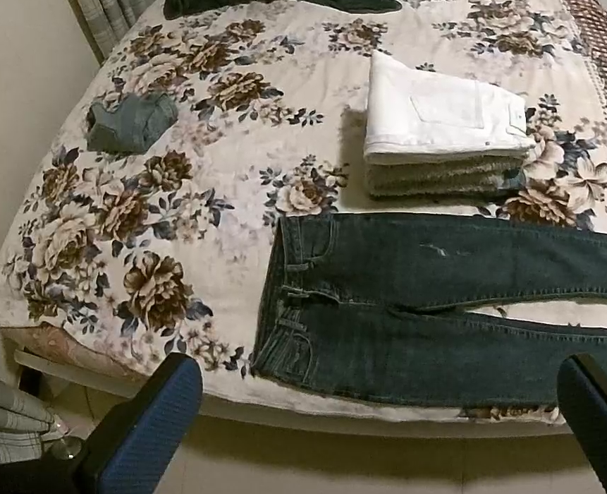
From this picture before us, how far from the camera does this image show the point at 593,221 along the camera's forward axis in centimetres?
73.1

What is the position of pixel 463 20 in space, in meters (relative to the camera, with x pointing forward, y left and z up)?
(1.142, -0.471, 0.704)

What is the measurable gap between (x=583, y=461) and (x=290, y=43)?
1.484 meters

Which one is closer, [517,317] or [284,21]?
[517,317]

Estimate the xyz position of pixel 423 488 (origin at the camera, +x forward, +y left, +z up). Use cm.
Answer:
(97.8, -28.7, -63.8)

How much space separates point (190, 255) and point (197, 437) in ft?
1.970

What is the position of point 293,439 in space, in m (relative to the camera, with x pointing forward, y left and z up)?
(1.107, 0.043, -0.523)

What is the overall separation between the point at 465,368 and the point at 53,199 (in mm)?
1080

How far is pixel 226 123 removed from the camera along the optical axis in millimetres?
1054

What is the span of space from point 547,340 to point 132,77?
4.365 ft

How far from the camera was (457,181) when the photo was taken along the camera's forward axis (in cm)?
78.0

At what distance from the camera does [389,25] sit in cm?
117.6

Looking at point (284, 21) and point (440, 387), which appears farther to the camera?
point (284, 21)

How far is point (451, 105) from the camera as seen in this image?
0.764m

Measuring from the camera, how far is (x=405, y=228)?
806mm

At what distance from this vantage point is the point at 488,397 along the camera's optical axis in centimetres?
65.7

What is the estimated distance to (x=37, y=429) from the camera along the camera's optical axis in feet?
3.813

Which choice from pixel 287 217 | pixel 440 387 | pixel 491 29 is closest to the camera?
pixel 440 387

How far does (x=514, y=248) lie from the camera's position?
0.742m

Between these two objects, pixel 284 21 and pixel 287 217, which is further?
pixel 284 21

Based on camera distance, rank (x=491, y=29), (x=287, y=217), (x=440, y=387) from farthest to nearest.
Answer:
1. (x=491, y=29)
2. (x=287, y=217)
3. (x=440, y=387)

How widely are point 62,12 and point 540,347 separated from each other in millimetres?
1853

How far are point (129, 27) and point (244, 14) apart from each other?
0.620m
